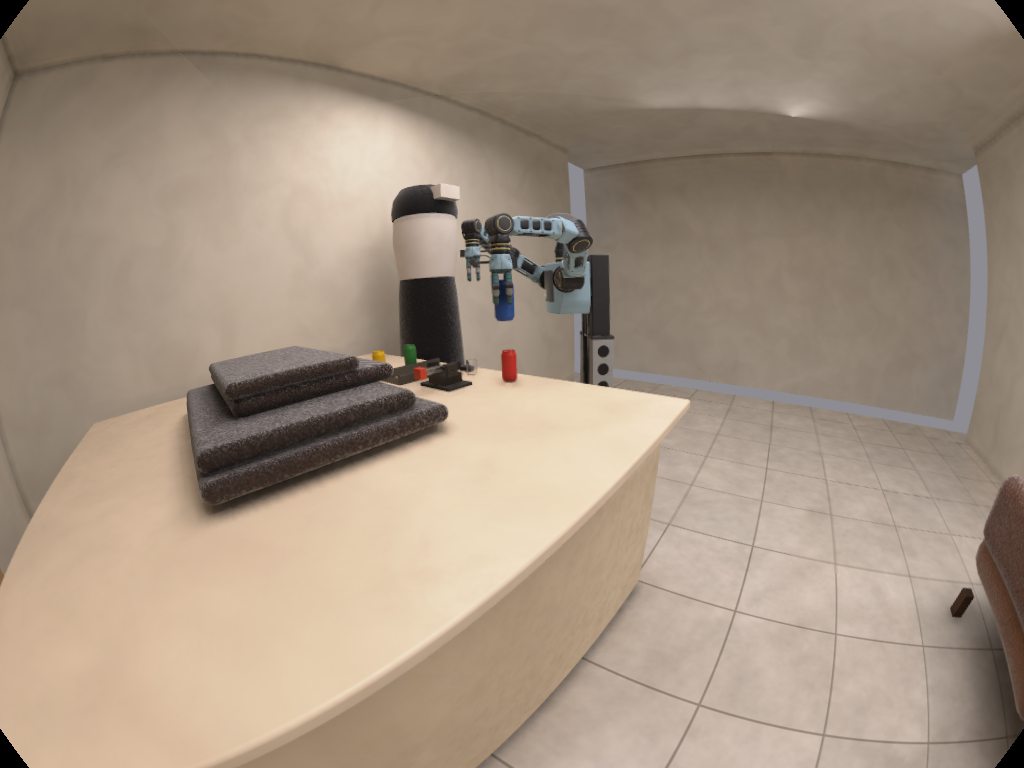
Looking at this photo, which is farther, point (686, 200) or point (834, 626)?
point (686, 200)

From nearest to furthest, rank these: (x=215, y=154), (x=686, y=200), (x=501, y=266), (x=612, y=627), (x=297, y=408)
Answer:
(x=297, y=408)
(x=501, y=266)
(x=612, y=627)
(x=215, y=154)
(x=686, y=200)

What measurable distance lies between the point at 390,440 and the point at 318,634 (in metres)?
0.535

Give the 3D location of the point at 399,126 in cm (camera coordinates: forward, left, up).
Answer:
(222.3, 83.8, 191.8)

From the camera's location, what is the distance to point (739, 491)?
72.64 inches

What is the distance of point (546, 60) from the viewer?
1.928 metres

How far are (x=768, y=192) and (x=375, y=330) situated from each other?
4348mm

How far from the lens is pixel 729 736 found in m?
0.575

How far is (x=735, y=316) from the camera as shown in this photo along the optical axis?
150.25 inches

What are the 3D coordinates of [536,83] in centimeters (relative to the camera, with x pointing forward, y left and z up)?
(227.3, -19.4, 238.3)

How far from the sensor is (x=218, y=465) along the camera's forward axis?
544mm

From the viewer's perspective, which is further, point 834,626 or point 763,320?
point 763,320

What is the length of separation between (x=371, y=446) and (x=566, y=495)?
0.442 m

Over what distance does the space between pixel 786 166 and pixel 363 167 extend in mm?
4336

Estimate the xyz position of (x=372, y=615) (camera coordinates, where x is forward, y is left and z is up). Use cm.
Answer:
(36.1, 16.6, -27.5)

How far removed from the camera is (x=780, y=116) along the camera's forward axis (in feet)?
6.963

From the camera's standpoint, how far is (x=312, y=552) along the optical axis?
0.464 m

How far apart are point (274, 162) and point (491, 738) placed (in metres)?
2.780

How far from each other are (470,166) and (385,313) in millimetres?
1523

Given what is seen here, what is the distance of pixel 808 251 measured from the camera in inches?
119.79

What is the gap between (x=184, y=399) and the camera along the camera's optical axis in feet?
4.392

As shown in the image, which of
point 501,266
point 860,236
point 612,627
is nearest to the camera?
point 501,266

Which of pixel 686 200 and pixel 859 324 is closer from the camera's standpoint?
pixel 859 324
